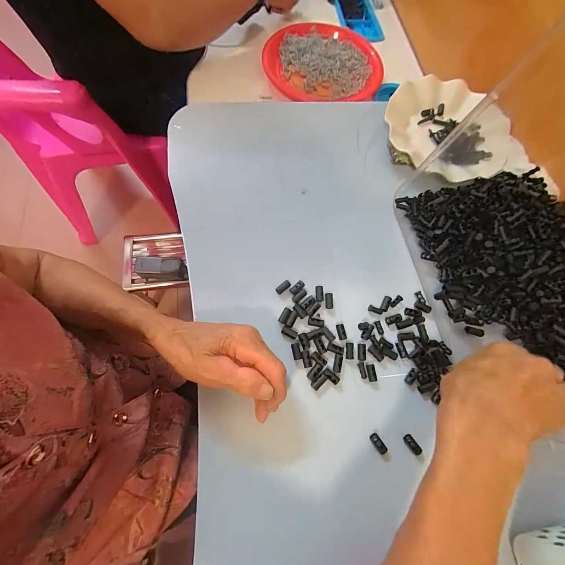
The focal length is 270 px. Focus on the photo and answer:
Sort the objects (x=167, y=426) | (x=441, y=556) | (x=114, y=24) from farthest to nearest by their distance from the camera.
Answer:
(x=114, y=24), (x=167, y=426), (x=441, y=556)

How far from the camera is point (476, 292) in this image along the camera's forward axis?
0.314 metres

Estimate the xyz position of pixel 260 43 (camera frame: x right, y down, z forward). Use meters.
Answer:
(-0.045, -0.490, 0.545)

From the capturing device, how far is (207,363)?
0.221 metres

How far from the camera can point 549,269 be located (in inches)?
11.58

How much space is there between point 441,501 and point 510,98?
1.696ft

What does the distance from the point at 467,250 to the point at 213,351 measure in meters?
0.312

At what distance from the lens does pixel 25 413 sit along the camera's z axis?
7.06 inches

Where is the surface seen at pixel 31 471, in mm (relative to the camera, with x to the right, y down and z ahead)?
(-165, 124, 174)

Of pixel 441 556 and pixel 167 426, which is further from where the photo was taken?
pixel 167 426

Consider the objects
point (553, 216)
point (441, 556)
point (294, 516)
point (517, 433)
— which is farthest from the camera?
point (553, 216)

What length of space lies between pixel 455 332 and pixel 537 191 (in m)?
0.189

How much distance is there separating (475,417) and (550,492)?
194 mm

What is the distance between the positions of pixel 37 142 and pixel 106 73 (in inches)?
12.63

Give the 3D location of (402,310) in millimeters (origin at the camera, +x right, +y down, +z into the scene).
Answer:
(143, 33, 316)

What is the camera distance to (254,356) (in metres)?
0.231

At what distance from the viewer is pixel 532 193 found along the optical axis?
307mm

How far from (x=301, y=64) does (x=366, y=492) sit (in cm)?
69.4

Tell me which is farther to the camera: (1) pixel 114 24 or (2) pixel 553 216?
(1) pixel 114 24

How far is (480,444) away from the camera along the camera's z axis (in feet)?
0.584

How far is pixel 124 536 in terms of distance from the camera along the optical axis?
32.8cm

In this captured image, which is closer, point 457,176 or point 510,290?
point 510,290

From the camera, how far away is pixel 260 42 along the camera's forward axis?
54.5cm
